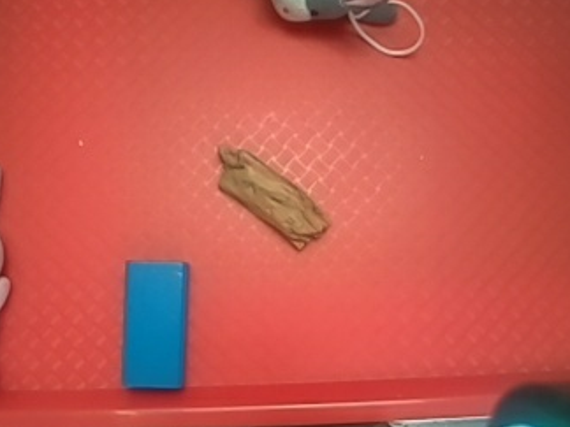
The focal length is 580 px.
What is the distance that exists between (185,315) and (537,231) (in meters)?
0.19

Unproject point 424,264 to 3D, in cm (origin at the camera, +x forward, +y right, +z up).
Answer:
(31.0, 7.5, -2.7)

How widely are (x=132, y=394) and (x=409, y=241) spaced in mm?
166

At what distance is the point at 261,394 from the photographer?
289mm

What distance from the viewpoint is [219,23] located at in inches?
12.96

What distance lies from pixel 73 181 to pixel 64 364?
0.320ft

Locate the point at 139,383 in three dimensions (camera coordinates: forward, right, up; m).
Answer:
(0.285, -0.073, -0.085)

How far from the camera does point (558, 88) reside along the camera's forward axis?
1.081 ft

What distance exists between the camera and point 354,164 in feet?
1.04

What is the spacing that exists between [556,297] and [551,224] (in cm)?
4.0

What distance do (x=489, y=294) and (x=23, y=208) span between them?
10.03 inches

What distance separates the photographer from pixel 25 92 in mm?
320

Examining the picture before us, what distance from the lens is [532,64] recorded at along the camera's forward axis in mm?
332

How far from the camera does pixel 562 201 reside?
0.32m

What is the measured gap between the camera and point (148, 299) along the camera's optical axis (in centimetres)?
29.0

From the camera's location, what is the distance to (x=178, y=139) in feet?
1.04

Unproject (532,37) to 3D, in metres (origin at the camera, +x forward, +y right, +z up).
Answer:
(0.334, 0.140, 0.100)

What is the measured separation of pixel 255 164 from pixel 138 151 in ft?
0.21
